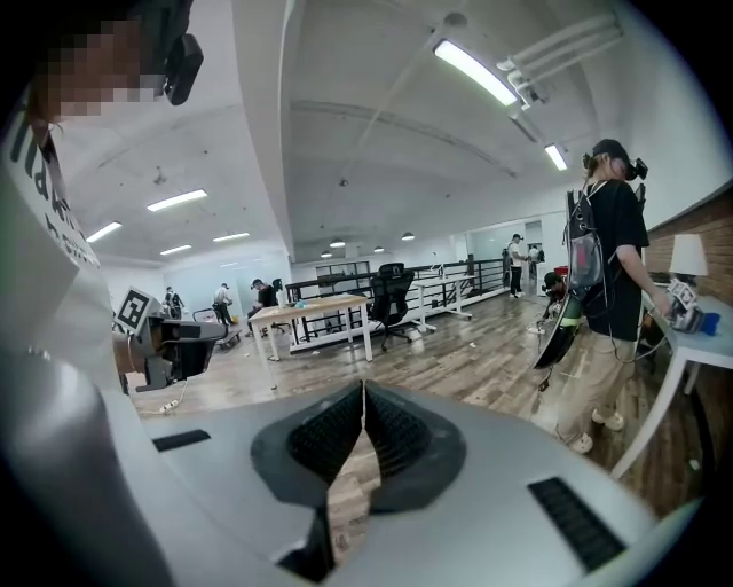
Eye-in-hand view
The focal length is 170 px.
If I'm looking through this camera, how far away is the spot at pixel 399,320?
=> About 218.4 cm.
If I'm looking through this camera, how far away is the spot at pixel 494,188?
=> About 396.0 cm.
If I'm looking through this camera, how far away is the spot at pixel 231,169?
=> About 256.1 cm.
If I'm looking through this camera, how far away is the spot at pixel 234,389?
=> About 153.0 cm.
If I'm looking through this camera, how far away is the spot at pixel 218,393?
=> About 142.0 cm.
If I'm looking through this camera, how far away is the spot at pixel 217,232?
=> About 473.1 cm.
